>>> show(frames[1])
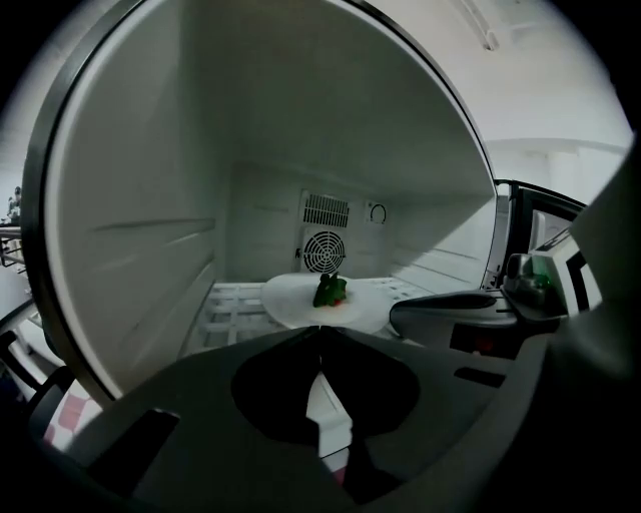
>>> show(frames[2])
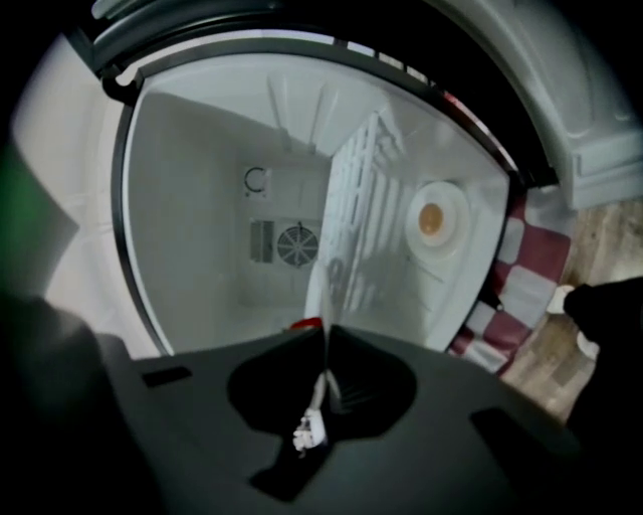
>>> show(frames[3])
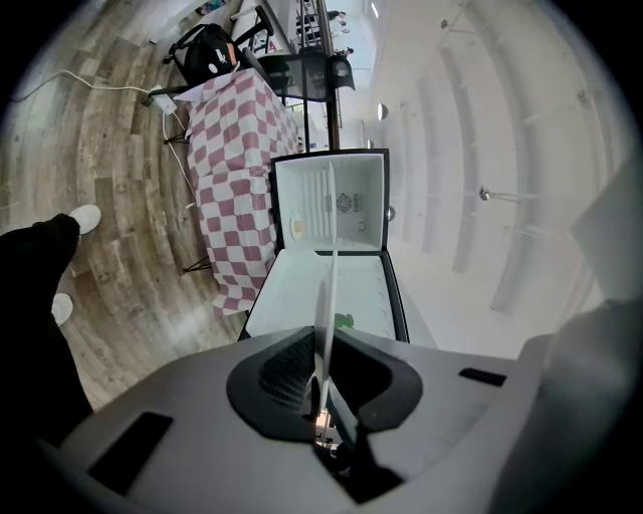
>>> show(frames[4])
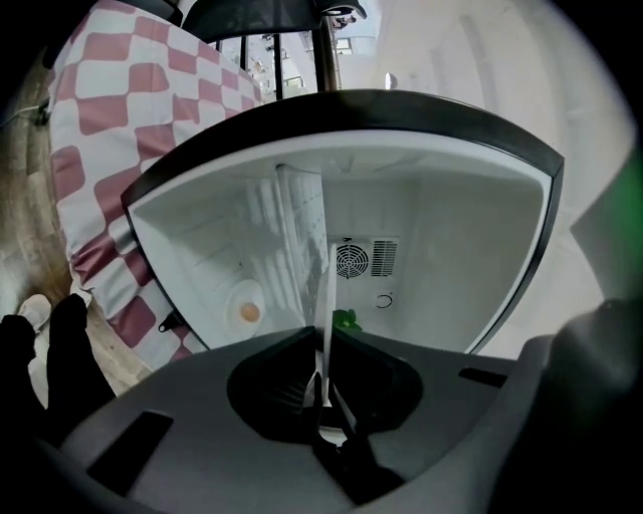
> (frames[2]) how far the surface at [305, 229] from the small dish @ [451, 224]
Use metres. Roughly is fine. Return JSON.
{"value_m": 0.26}
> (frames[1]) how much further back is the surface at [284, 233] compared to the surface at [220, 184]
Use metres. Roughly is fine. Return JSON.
{"value_m": 0.08}
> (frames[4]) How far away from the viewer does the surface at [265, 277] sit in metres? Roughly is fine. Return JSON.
{"value_m": 0.38}
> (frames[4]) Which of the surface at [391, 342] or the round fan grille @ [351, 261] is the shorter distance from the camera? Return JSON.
{"value": "surface at [391, 342]"}
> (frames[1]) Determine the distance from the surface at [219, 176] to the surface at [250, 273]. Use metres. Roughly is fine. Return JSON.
{"value_m": 0.14}
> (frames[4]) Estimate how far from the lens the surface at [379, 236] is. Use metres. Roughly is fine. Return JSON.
{"value_m": 0.28}
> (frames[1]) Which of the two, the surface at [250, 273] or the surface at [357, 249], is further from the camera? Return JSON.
{"value": "surface at [357, 249]"}
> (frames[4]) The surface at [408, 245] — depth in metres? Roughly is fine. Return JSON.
{"value_m": 0.28}
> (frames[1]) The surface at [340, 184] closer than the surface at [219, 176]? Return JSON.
{"value": false}
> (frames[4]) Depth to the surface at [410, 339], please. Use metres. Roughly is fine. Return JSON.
{"value_m": 0.26}
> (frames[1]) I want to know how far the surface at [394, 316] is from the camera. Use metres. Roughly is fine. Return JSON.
{"value_m": 0.14}
